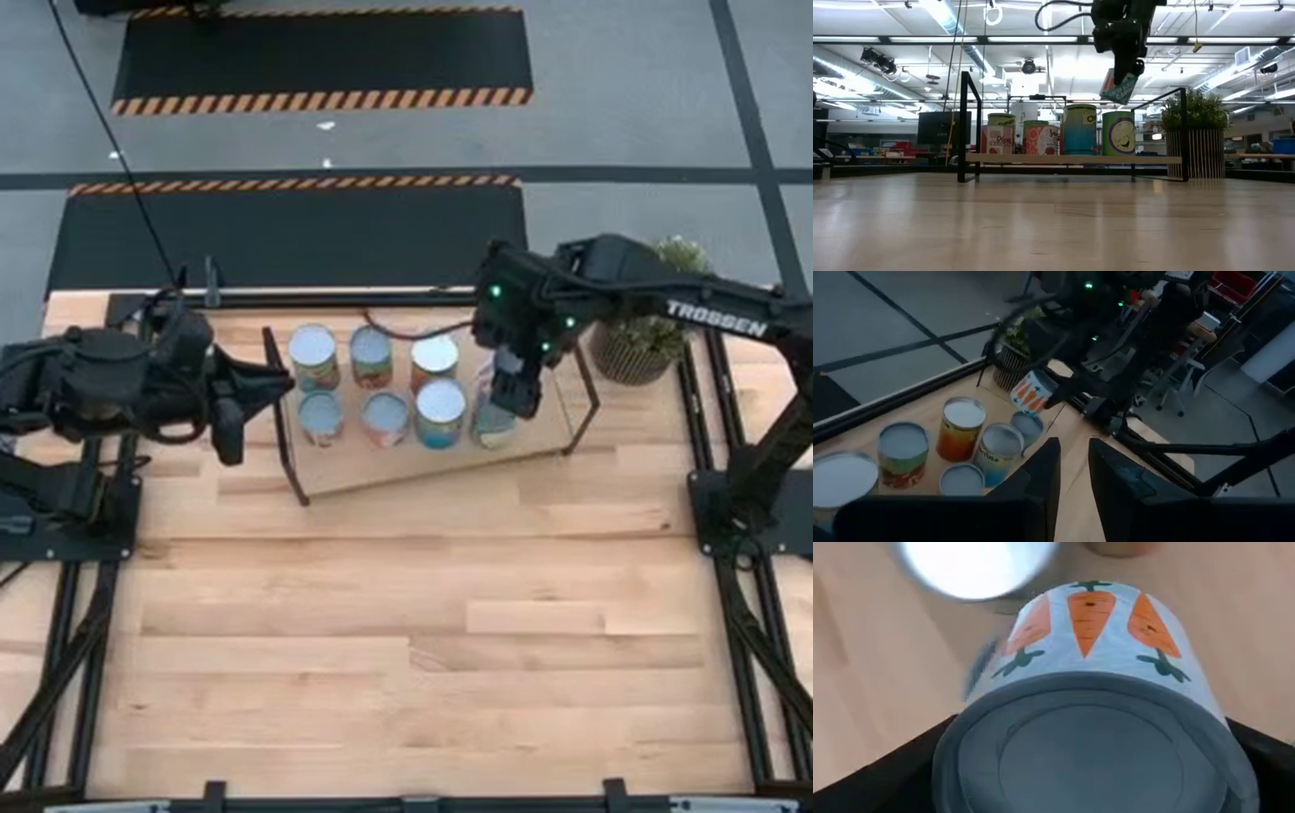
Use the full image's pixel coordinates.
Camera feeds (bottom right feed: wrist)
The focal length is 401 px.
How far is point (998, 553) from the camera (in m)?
0.154
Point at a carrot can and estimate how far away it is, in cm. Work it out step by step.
Pixel: (1093, 759)
Endpoints: (946, 730), (1229, 730)
Size in the image = 1229 - 946 = 283 px
True size ≈ 5.1 cm
Depth = focal length × true size / size in the image = 401 × 5.1 / 283 = 7.2 cm
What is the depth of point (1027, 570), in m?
0.153
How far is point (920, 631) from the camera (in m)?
0.302
